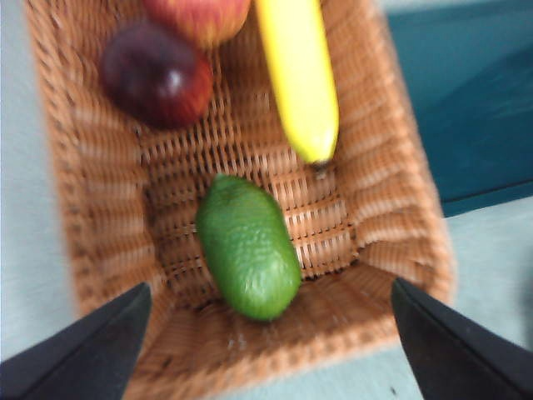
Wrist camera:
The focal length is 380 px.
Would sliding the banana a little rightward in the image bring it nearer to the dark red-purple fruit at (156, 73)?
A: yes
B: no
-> B
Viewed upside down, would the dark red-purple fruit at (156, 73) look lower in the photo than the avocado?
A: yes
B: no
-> A
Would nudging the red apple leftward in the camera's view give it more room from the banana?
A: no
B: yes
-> B
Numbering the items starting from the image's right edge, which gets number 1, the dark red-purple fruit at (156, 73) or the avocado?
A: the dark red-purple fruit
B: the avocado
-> B
